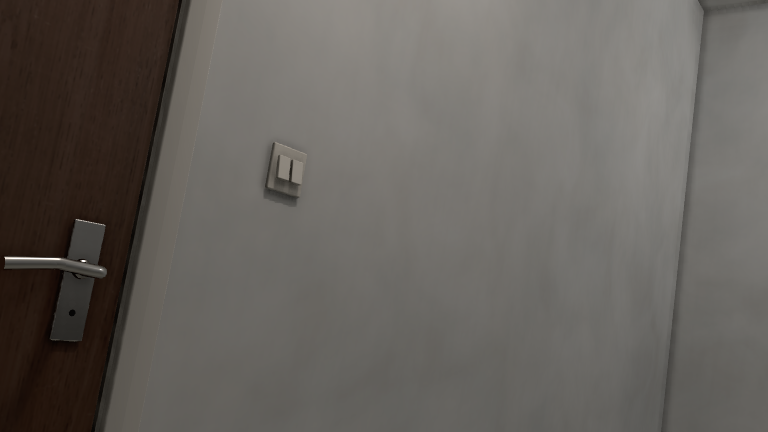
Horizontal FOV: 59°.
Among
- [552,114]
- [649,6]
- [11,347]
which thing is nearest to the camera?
[11,347]

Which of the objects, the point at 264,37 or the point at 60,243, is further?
the point at 264,37

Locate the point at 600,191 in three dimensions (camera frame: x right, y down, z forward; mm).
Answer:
(806, -91, 2541)

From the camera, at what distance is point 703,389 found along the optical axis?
10.651ft

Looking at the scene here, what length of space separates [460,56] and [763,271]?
2.25 m

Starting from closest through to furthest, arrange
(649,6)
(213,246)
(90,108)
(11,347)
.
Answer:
(11,347)
(90,108)
(213,246)
(649,6)

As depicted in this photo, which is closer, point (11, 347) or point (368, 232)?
point (11, 347)

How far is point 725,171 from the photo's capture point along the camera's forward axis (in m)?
3.38

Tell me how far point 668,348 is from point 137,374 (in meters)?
3.03

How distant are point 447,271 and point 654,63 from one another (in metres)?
1.80

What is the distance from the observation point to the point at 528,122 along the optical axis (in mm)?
2050

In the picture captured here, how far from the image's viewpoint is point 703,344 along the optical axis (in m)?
3.28

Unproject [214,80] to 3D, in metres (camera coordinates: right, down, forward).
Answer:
(-0.282, -0.225, 1.136)

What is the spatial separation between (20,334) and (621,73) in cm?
239.9

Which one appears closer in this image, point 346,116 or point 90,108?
point 90,108

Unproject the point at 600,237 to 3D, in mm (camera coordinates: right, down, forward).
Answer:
(812, 81, 2563)

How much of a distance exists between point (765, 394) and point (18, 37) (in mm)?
3309

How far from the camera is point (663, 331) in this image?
3.28m

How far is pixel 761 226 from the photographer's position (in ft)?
10.61

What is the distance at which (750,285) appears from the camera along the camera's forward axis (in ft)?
10.54

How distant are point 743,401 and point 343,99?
269.2 cm

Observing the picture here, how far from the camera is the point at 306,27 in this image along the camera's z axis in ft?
4.26

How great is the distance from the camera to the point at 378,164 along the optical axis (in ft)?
4.89
